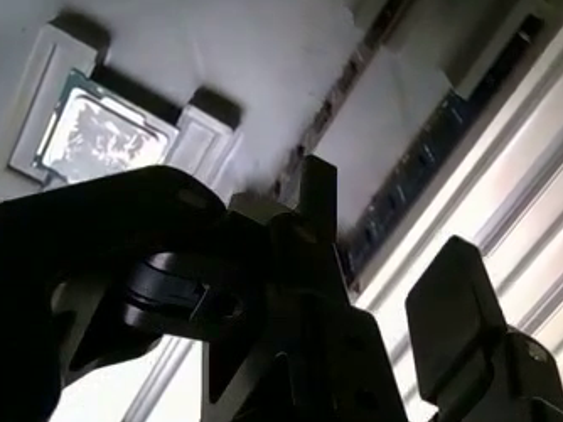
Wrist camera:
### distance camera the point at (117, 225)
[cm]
9.9 cm

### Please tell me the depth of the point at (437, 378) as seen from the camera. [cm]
12.7 cm

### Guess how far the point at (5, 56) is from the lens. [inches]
8.8 in

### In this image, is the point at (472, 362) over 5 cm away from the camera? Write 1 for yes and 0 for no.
1

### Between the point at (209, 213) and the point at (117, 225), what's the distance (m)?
0.018 m

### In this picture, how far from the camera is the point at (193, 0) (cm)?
21.2 cm

